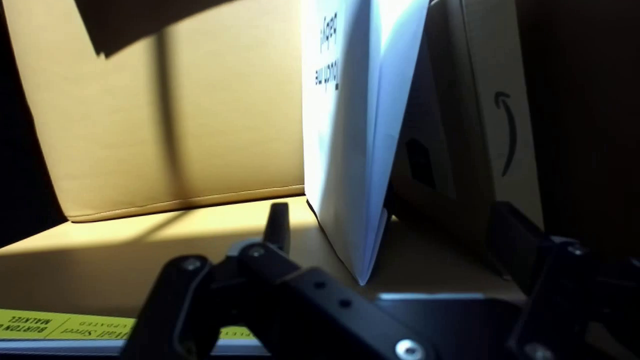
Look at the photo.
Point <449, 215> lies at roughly 0.276 meters from the camera.
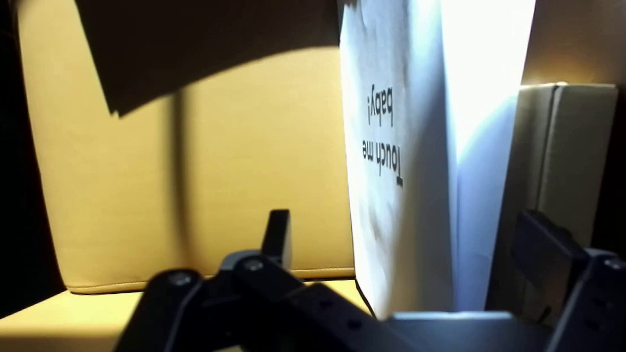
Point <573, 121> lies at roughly 0.160 meters from the camera.
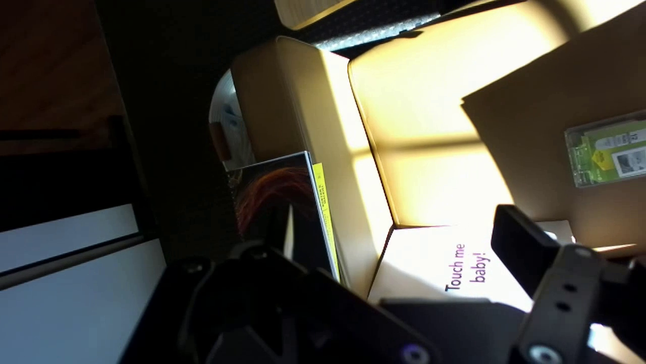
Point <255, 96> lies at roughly 0.571 meters from the camera.
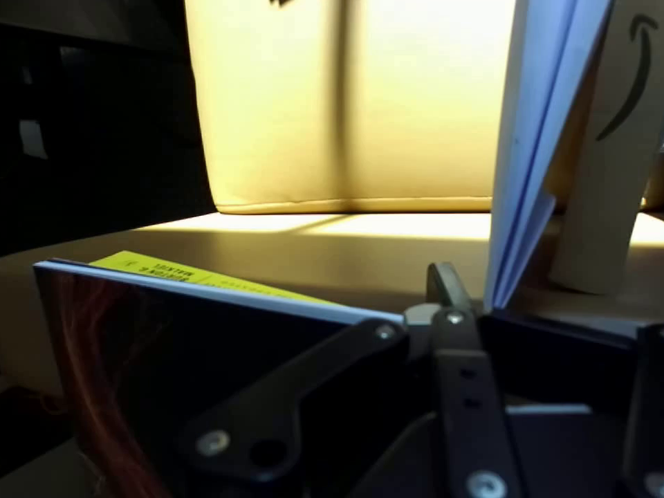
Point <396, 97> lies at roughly 0.438 meters from the camera.
